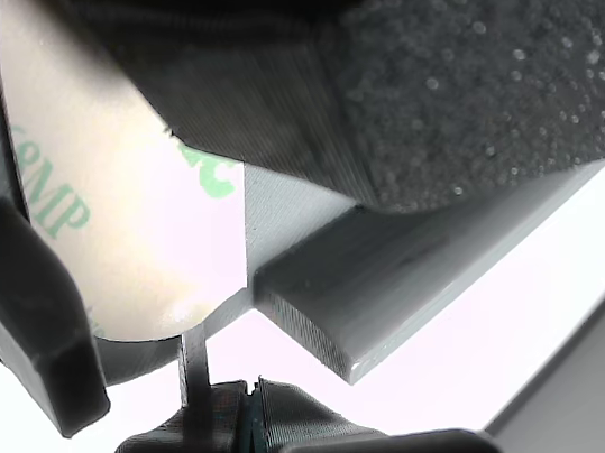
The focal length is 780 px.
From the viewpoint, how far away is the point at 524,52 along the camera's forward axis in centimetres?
4.9

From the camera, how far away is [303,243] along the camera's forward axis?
12.5cm

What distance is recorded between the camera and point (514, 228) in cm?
13.6

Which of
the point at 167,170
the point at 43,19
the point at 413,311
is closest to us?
the point at 43,19

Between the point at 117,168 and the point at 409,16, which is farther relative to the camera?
the point at 117,168

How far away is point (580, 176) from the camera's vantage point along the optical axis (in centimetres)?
15.1

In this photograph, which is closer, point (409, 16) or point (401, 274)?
point (409, 16)

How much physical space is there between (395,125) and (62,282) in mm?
33

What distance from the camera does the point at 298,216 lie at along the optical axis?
12.0 centimetres

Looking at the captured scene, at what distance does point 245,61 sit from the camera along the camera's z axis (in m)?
0.051

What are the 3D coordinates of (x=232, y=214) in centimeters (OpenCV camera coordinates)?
(-0.9, -0.2, 10.6)

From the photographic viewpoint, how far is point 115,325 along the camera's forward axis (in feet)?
0.324

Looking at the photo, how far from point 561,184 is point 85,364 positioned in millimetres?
108

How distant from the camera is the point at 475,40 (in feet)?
0.153

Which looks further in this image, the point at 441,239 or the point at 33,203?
the point at 441,239

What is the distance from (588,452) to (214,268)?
2.414 ft

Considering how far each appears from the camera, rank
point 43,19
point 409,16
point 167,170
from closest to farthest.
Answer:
1. point 409,16
2. point 43,19
3. point 167,170

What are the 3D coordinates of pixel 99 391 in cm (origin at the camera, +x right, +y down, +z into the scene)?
(-1.9, 1.5, 6.9)

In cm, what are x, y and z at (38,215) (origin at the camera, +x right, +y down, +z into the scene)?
(-2.8, -0.1, 7.8)

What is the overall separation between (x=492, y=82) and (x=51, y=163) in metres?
0.046

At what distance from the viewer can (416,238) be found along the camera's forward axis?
0.424ft

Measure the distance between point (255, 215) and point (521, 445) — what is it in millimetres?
711
